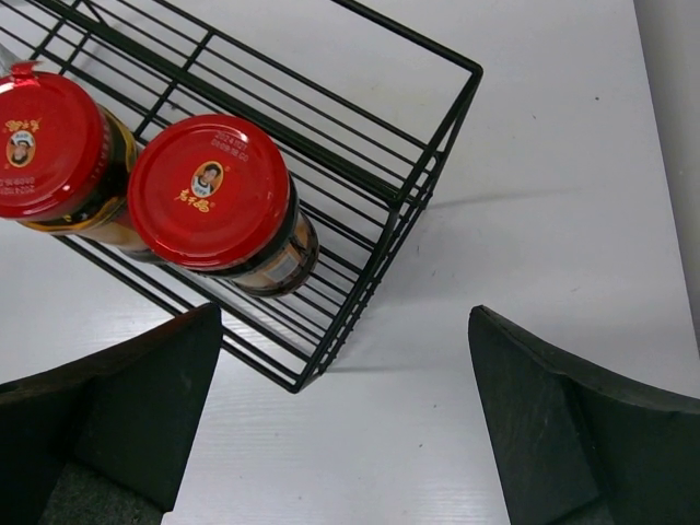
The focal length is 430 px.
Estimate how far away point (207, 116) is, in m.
0.179
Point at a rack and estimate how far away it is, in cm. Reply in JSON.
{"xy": [373, 185], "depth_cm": 20.3}
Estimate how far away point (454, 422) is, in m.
0.416
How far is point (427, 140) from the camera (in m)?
0.463
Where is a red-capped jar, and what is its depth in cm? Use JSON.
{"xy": [212, 191], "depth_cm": 17.2}
